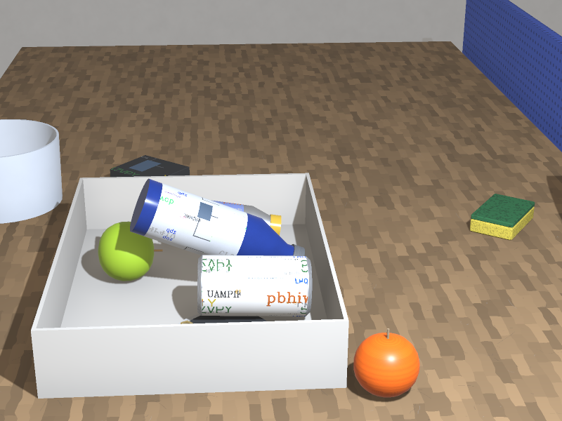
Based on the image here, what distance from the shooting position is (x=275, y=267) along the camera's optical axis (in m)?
1.065

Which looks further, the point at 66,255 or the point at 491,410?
the point at 66,255

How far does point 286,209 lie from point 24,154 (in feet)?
1.170

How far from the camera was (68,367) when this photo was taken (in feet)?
3.123

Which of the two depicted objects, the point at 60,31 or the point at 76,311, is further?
the point at 60,31

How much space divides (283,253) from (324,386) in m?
0.203

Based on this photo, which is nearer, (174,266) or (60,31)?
(174,266)

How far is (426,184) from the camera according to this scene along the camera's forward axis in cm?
149.1

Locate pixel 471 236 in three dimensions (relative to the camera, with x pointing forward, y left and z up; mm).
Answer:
(1318, -251, -34)

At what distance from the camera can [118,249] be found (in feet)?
3.759

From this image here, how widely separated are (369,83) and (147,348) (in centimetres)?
115.8

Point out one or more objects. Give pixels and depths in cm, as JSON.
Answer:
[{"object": "sponge", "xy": [501, 217], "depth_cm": 131.5}, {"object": "can", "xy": [254, 285], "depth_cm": 105.6}]

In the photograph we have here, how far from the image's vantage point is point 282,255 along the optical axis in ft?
3.727

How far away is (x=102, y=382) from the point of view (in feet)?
3.152

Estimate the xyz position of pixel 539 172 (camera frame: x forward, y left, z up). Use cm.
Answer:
(153.7, -39.8, 5.8)

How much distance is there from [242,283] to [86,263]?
10.46 inches

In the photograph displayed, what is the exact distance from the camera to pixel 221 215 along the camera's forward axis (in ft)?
3.624

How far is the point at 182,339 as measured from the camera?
949 millimetres
